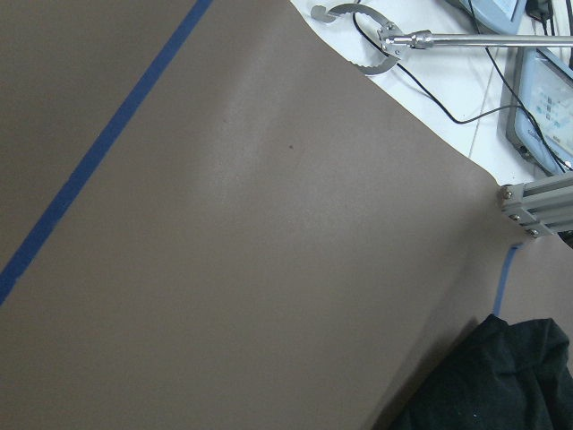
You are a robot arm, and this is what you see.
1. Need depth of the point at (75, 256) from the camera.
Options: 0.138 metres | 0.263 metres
0.263 metres
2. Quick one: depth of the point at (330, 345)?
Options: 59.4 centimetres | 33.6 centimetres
33.6 centimetres
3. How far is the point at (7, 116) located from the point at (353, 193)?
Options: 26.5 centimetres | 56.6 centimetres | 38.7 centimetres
26.5 centimetres
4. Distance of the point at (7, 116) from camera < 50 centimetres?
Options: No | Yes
Yes
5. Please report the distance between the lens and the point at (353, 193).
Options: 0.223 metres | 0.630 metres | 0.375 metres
0.375 metres
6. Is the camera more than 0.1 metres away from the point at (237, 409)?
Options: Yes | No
Yes
